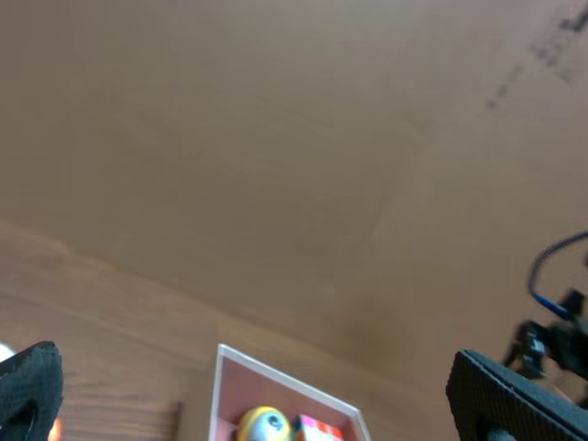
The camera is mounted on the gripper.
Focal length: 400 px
(1) State the distance between the gripper fingertips and the round yellow toy @ (265, 417). Use centimetres. No need to be exact. Digits only.
Solution: 38
